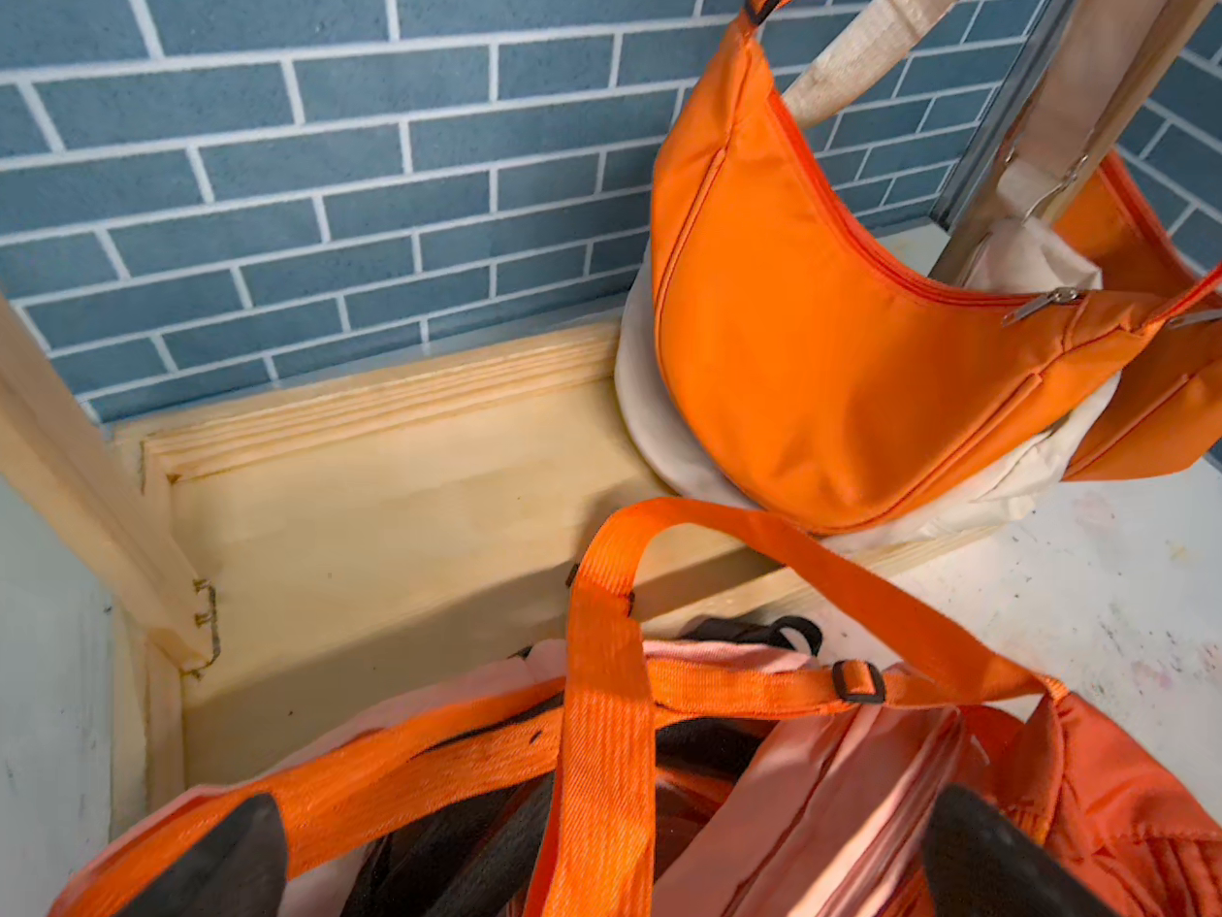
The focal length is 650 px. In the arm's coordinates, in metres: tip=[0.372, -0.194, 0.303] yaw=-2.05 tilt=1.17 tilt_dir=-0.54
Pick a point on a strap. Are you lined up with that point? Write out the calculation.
Strap: pixel (591, 889)
Going straight down, the gripper lands at: (539, 912)
Gap right in the picture ≈ 0.016 m
Gap up in the picture ≈ 0.005 m
Picture right, in the arm's axes = (cos(yaw), sin(yaw)) = (cos(-2.05), sin(-2.05)) = (-0.461, -0.887)
Picture up, in the arm's axes = (-sin(yaw), cos(yaw)) = (0.887, -0.461)
Move = gap right × picture right + gap up × picture up = 0.016 × (-0.461, -0.887) + 0.005 × (0.887, -0.461) = (-0.003, -0.016) m
New position = tip + move = (0.372, -0.194) + (-0.003, -0.016) = (0.369, -0.210) m
Distance to move = √((-0.003)² + (-0.016)²) = 0.016 m
Lined up (within 0.02 m)? 0.016 < 0.02, so yes
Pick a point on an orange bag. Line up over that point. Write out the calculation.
Orange bag: pixel (1063, 771)
Going straight down, the gripper lands at: (539, 912)
Gap right in the picture ≈ 0.182 m
Gap up in the picture ≈ 0.037 m
Picture right, in the arm's axes = (cos(yaw), sin(yaw)) = (cos(-2.05), sin(-2.05)) = (-0.461, -0.887)
Picture up, in the arm's axes = (-sin(yaw), cos(yaw)) = (0.887, -0.461)
Move = gap right × picture right + gap up × picture up = 0.182 × (-0.461, -0.887) + 0.037 × (0.887, -0.461) = (-0.051, -0.178) m
New position = tip + move = (0.372, -0.194) + (-0.051, -0.178) = (0.321, -0.372) m
Distance to move = √((-0.051)² + (-0.178)²) = 0.185 m
Lined up to begin with (within 0.02 m)? 0.185 ≥ 0.02, so no
